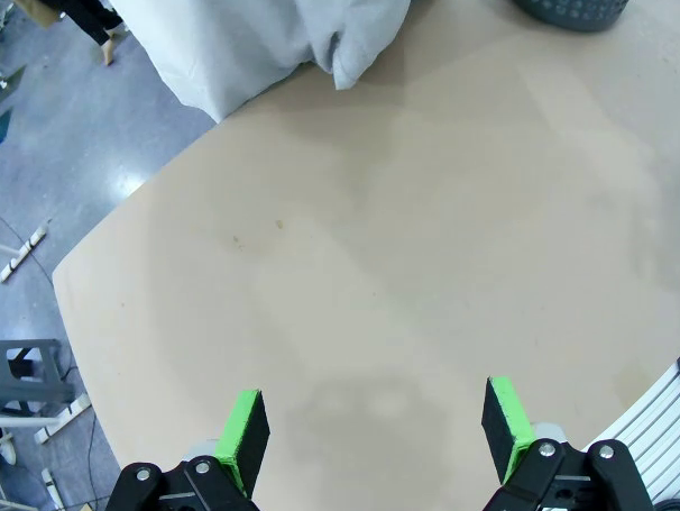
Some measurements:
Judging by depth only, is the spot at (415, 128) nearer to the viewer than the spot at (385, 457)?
No
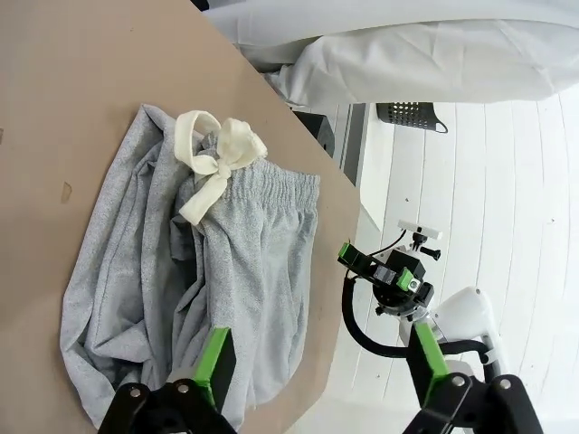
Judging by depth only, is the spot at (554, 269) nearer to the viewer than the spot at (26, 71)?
No
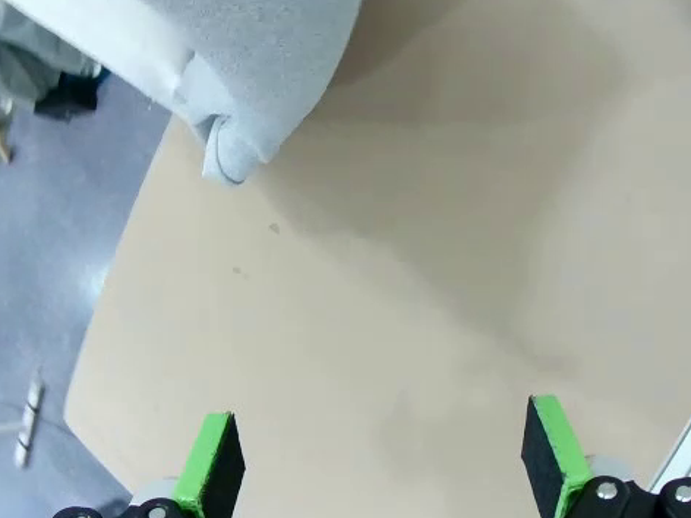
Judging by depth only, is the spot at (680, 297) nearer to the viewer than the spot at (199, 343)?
Yes
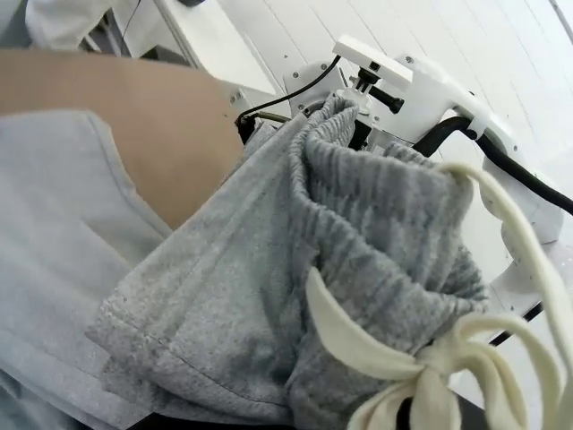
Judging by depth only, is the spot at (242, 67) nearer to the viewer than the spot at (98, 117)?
No
